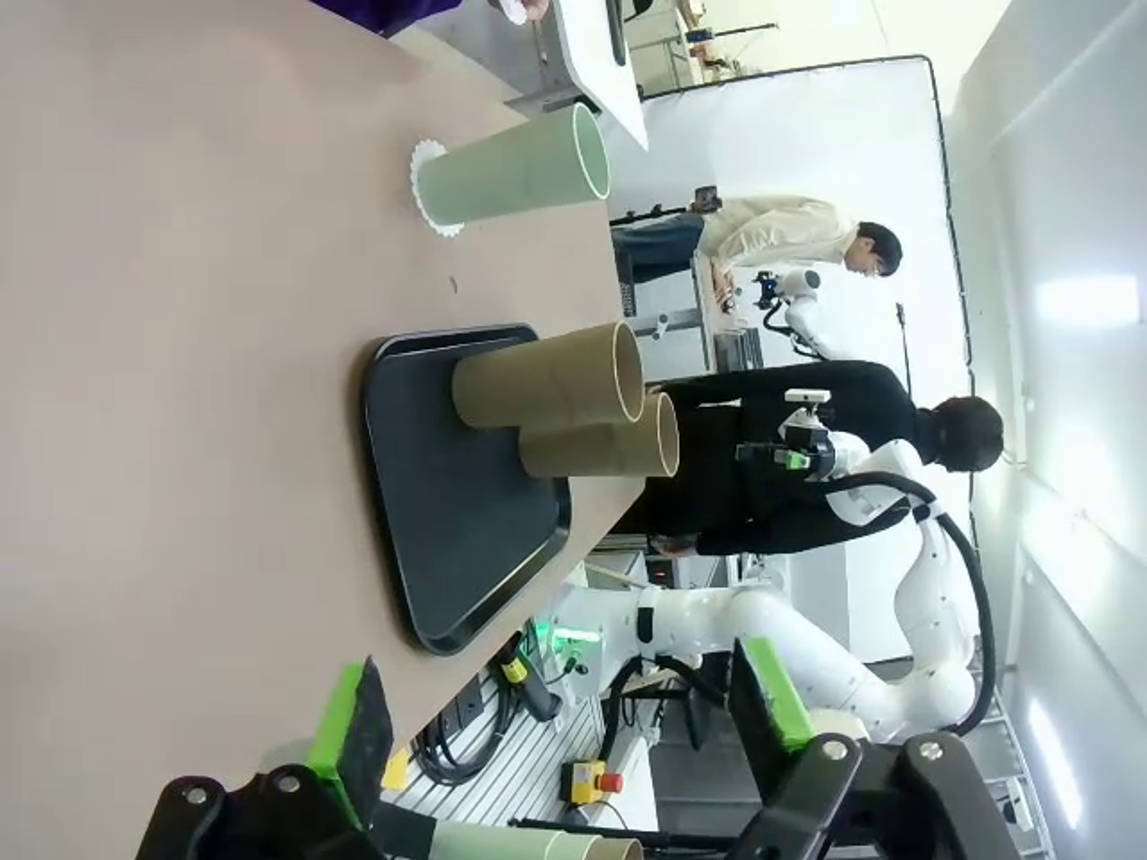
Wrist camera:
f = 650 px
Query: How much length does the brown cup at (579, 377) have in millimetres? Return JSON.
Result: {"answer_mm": 171}
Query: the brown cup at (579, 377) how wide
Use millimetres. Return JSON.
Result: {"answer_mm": 75}
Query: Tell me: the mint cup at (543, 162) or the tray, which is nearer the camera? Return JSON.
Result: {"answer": "mint cup"}
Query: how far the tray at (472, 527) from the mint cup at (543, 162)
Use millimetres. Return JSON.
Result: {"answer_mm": 327}
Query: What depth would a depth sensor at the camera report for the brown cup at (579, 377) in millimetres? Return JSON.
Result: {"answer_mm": 519}
